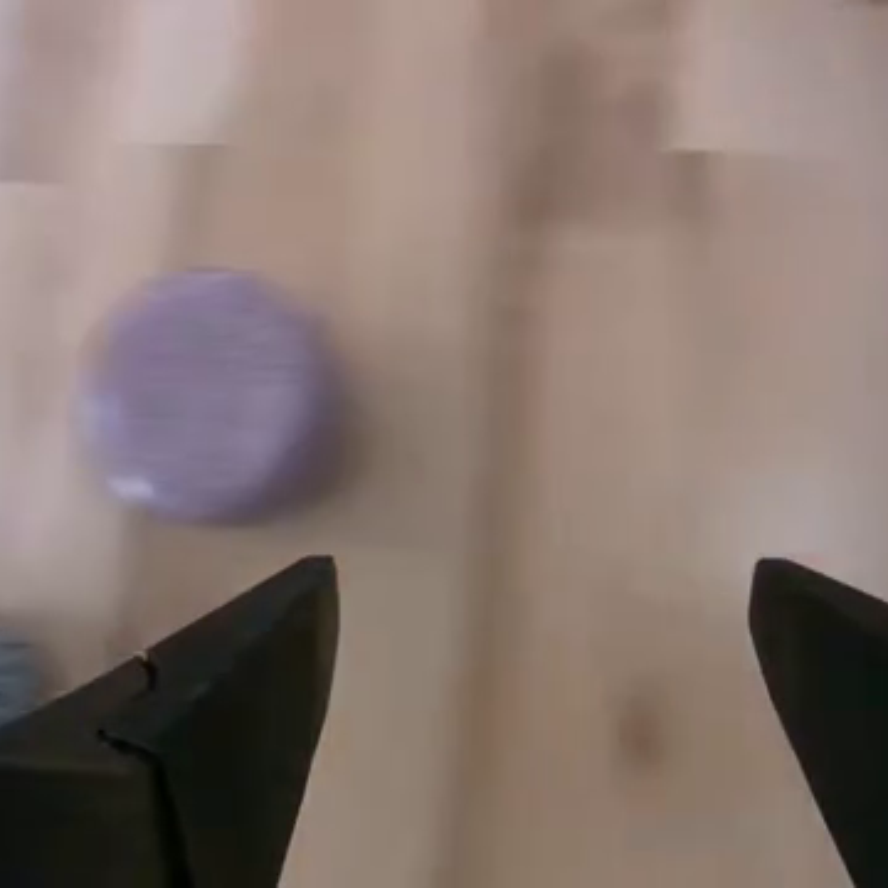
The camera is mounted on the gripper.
> Would the lilac round holder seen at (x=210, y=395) remain out ahead of the end effector after it moves 5 centimetres forward? Return a boolean.
True
> Is the lilac round holder right of the gripper or left of it?
Left.
